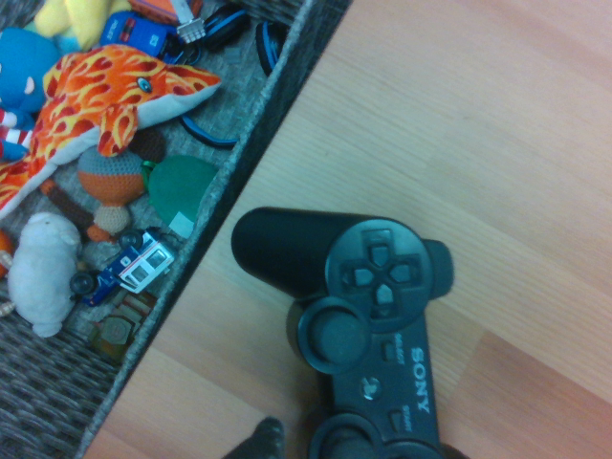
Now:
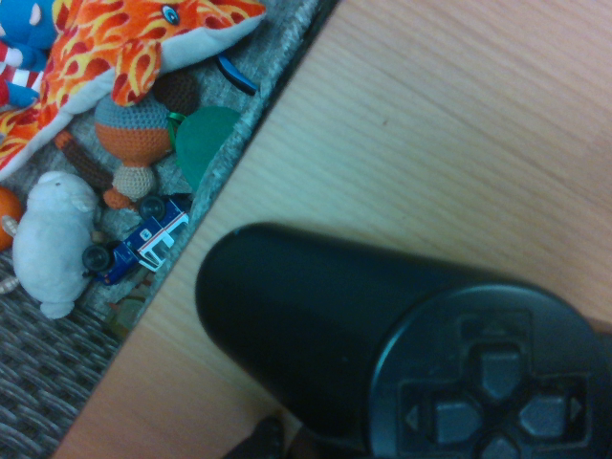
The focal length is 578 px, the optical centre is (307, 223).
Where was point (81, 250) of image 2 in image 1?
[69, 277]
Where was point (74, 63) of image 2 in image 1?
[62, 123]
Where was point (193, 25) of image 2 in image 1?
[163, 92]
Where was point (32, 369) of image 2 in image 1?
[37, 376]
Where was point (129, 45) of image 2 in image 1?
[111, 109]
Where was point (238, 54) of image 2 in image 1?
[197, 114]
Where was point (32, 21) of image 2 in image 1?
[26, 90]
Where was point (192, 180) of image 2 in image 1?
[164, 214]
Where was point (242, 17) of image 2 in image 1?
[202, 86]
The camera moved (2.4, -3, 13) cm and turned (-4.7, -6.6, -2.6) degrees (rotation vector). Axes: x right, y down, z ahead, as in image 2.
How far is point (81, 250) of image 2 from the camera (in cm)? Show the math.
In image 1: (69, 277)
Lens distortion: small
With the camera's turn undone = (69, 277) rotated by (4.7, 6.6, 2.6) degrees = (143, 219)
Parallax in x = 143 - 81 = 62 px
Pixels from centre = 143 - 307 = -164 px
Depth = (focal length · move right - pixels from centre · move ahead) / parallax = (578 · 2.4 - (-164) · 13) / 62 = (1387.2 - (-2132)) / 62 = 3519.2 / 62 = 56.8 cm
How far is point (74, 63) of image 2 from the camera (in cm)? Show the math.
In image 1: (62, 123)
Lens distortion: small
With the camera's turn undone = (62, 123) rotated by (4.7, 6.6, 2.6) degrees = (139, 69)
Parallax in x = 139 - 74 = 65 px
Pixels from centre = 139 - 307 = -168 px
Depth = (focal length · move right - pixels from centre · move ahead) / parallax = (578 · 2.4 - (-168) · 13) / 65 = (1387.2 - (-2184)) / 65 = 3571.2 / 65 = 54.9 cm
